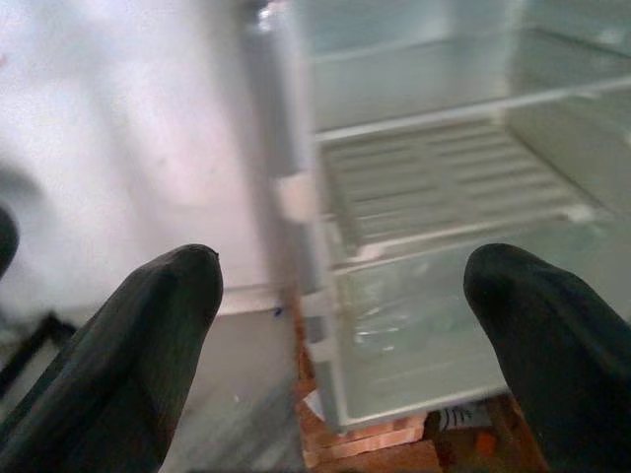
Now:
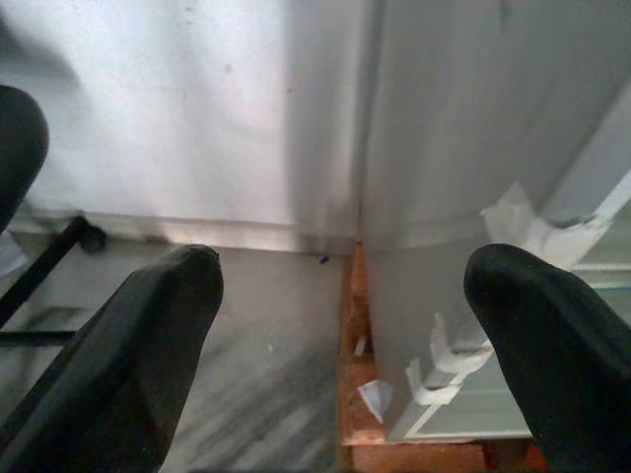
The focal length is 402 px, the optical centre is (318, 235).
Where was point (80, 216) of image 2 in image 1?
[51, 317]
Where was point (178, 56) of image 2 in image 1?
[121, 159]
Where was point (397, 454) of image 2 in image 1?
[357, 462]
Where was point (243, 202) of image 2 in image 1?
hidden
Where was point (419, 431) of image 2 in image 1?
[352, 413]
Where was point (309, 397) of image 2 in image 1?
[276, 436]
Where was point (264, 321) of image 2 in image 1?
[229, 377]
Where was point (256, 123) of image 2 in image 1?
[191, 200]
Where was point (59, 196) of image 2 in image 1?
[31, 299]
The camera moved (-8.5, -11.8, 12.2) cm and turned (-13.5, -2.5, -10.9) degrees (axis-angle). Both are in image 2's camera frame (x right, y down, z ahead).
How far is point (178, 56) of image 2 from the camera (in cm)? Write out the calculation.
Match in image 1: (121, 159)
Lens distortion: small
Corrected for the turn = (121, 159) rotated by (13.5, 2.5, 10.9) degrees = (154, 19)
Parallax in y = 19 - 56 = -37 px
Pixels from centre = 19 - 235 = -216 px
Depth = (focal length × move down - pixels from centre × move ahead) / parallax = (402 × (-11.8) - (-216) × 12.2) / (-37) = (-4743.6 - (-2635.2)) / (-37) = -2108.4 / (-37) = 57.0 cm
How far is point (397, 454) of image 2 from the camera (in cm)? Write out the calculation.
Match in image 1: (357, 462)
Lens distortion: small
Corrected for the turn = (357, 462) rotated by (13.5, 2.5, 10.9) degrees = (339, 355)
Parallax in y = 355 - 454 = -99 px
Pixels from centre = 355 - 235 = 120 px
Depth = (focal length × move down - pixels from centre × move ahead) / parallax = (402 × (-11.8) - 120 × 12.2) / (-99) = (-4743.6 - 1464) / (-99) = -6207.6 / (-99) = 62.7 cm
